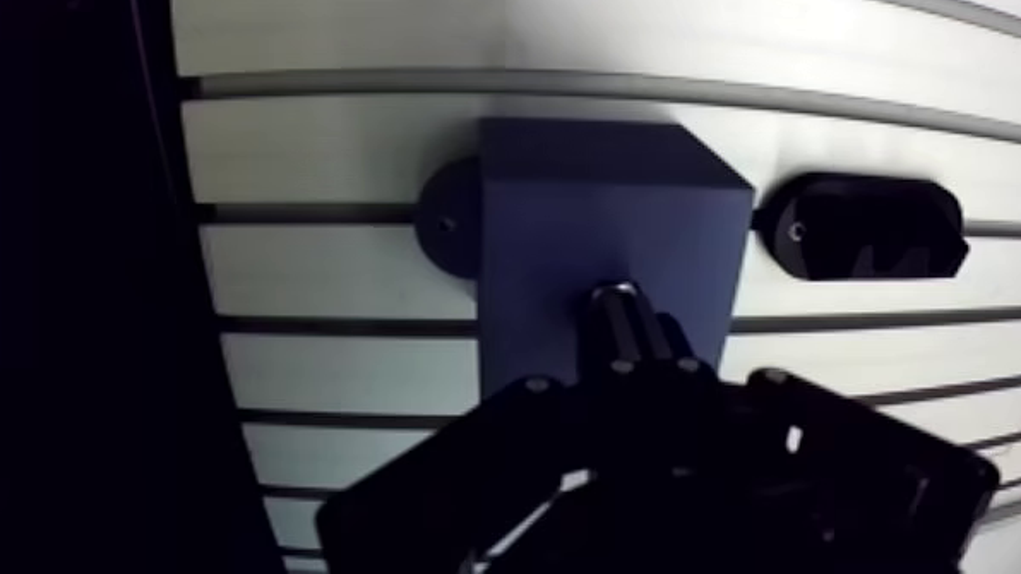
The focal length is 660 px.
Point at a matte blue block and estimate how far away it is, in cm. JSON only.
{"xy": [619, 206], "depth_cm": 17.1}
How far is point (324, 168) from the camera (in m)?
0.234
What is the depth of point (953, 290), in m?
0.276
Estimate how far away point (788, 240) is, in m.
0.247
